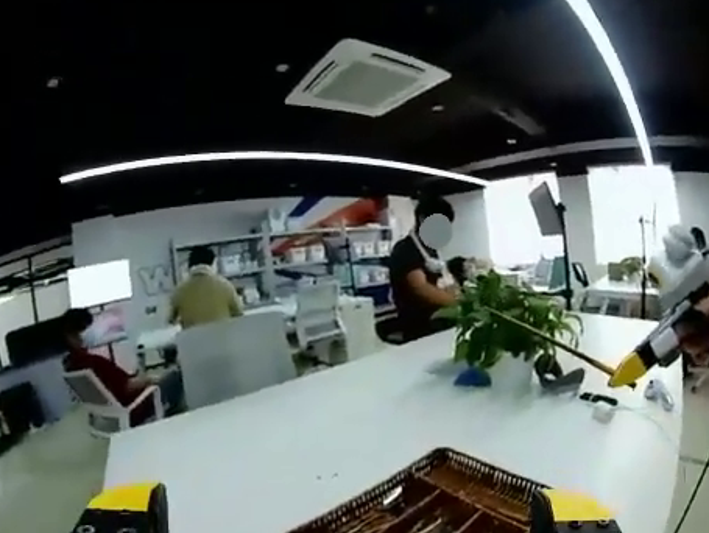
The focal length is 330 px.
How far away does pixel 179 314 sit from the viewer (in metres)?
2.168

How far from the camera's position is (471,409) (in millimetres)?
766

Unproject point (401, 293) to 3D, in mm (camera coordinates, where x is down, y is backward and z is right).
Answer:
(148, -1805, 258)

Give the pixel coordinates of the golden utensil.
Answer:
(553, 342)

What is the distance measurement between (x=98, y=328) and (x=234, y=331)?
2.081 meters

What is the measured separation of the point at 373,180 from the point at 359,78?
4.418 m

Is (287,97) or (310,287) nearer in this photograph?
(287,97)

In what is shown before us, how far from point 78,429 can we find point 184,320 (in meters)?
2.272

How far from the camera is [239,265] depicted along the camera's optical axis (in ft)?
16.986

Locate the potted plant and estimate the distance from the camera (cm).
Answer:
(499,337), 77.8 cm

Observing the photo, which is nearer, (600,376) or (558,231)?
(600,376)

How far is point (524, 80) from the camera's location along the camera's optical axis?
2553 mm

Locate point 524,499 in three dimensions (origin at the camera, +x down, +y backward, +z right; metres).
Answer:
(0.360, -0.381, 0.282)

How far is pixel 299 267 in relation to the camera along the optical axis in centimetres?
581.0

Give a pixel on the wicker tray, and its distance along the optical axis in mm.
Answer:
(460, 472), 494 mm

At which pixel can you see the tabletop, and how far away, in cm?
(273, 451), 66.8 cm

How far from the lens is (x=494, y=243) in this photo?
599.9 centimetres

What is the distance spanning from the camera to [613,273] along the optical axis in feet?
10.481

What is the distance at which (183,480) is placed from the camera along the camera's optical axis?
21.20 inches

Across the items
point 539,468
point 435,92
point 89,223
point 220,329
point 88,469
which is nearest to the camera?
point 539,468

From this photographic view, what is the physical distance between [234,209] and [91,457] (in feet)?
14.732
